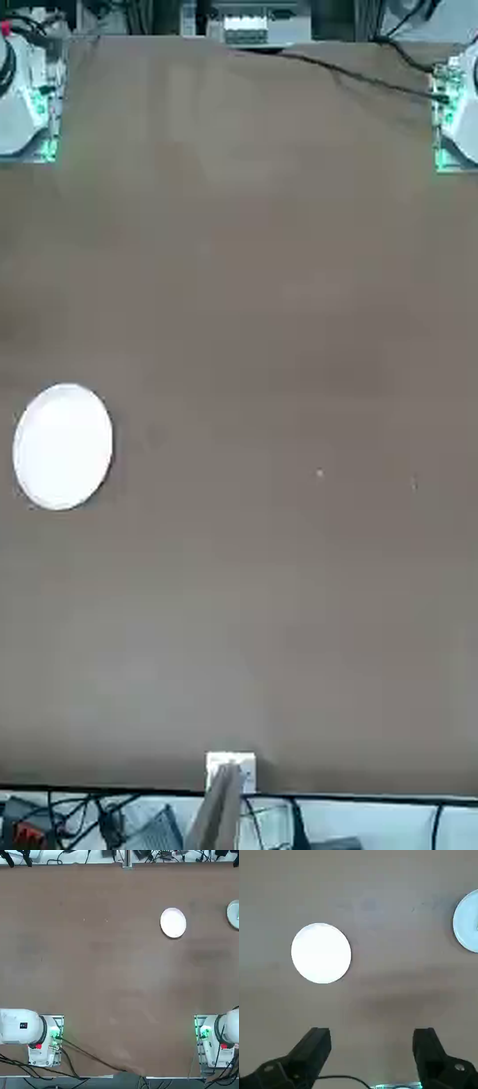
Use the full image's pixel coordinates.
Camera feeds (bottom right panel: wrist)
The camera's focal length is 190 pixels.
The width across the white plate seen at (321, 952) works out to 0.187 m.
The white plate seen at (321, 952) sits 0.599 m from the camera.
